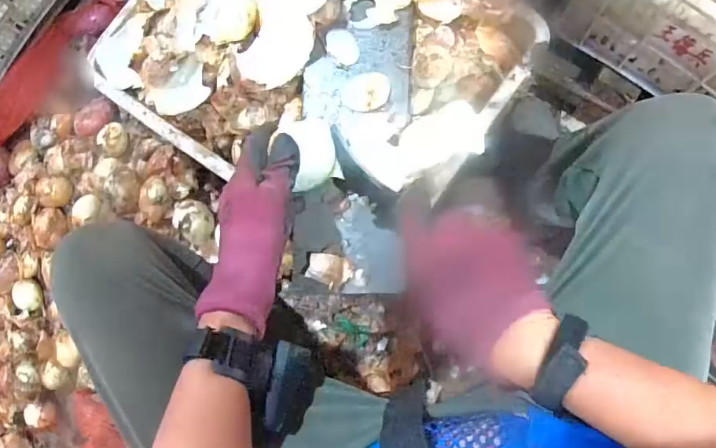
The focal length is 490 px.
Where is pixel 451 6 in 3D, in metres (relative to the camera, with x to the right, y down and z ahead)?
(0.093, -0.256, 0.518)

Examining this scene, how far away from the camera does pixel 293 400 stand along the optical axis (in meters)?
0.362

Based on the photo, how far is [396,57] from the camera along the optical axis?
0.484m

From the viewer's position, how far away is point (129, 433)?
1.076 ft

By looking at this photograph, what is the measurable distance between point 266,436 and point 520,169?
1.828ft

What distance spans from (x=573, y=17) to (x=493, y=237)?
0.353m

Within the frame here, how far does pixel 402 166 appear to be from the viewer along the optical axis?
45.9 cm

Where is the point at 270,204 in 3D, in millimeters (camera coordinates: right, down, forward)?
(-67, -16, 367)

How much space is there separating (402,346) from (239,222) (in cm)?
44.6

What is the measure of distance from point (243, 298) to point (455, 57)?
12.52 inches

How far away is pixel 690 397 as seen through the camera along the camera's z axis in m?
0.230

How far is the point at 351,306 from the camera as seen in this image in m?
0.757

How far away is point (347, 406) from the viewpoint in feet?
1.242

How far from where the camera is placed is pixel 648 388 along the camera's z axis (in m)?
0.245

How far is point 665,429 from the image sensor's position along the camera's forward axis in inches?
8.87

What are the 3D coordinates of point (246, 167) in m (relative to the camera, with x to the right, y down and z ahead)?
(-0.096, -0.049, 0.405)

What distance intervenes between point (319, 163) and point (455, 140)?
0.135 m
